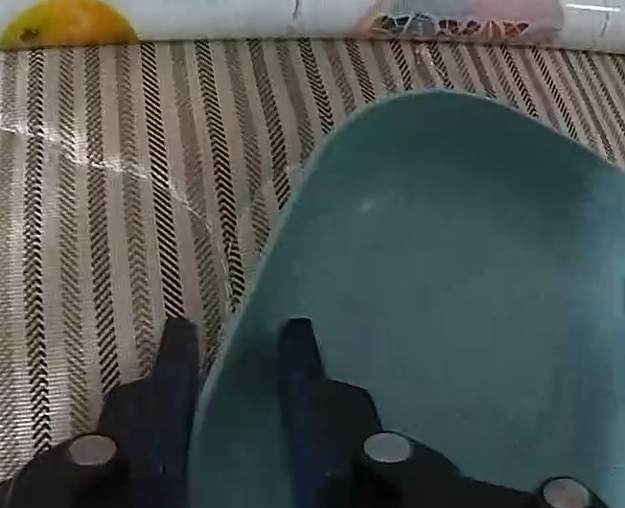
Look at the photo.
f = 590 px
Tell me the distance from the viewpoint to point column 85, row 504. Answer: 69 millimeters.
Tell me the distance from the viewpoint to point column 461, row 221. Answer: 156 millimeters.
Tell me the distance from the viewpoint to point column 415, row 429. Answer: 138 millimeters.
Tell me the distance from the viewpoint to point column 162, row 14. Answer: 142 millimeters.
Tell me the distance from the viewpoint to point column 482, row 216. Answer: 157 millimeters.
